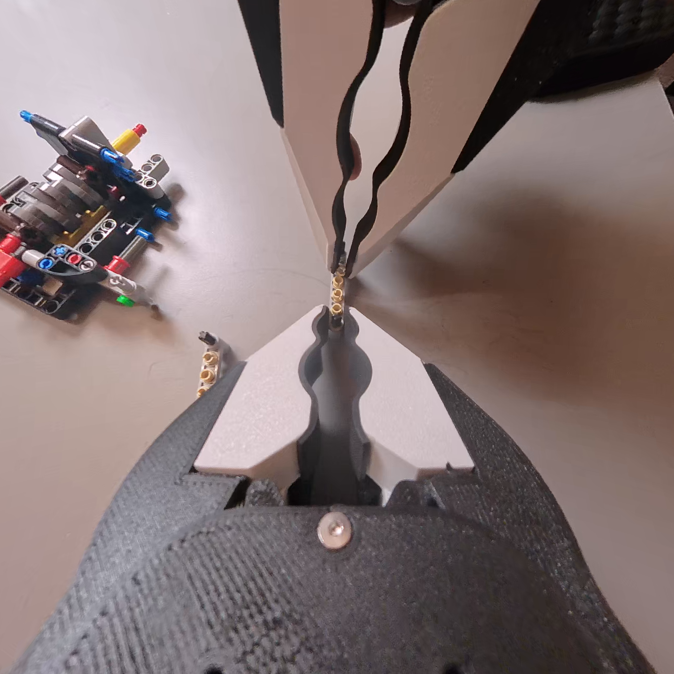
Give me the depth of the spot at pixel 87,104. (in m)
about 0.189m
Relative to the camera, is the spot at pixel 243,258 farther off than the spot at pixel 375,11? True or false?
true
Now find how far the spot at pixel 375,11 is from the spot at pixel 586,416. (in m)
about 0.187m
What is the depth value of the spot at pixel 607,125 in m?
about 0.206m
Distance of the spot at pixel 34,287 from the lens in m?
about 0.145m
